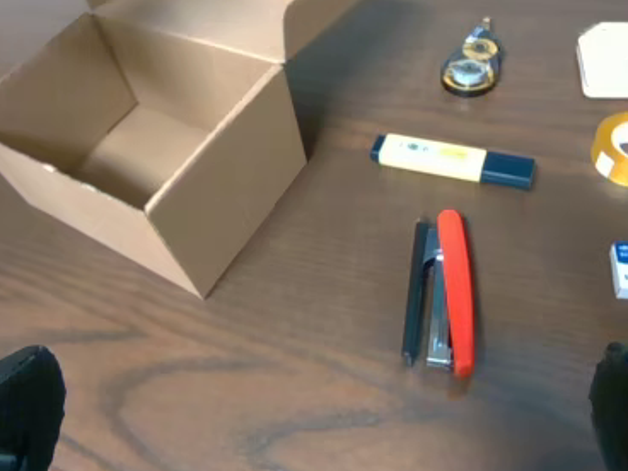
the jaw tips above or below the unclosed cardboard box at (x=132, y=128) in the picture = Below
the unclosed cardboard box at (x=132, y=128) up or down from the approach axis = Down
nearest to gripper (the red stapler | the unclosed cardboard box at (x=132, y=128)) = The red stapler
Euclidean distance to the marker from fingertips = 31.8 cm
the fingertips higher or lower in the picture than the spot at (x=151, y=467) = Higher
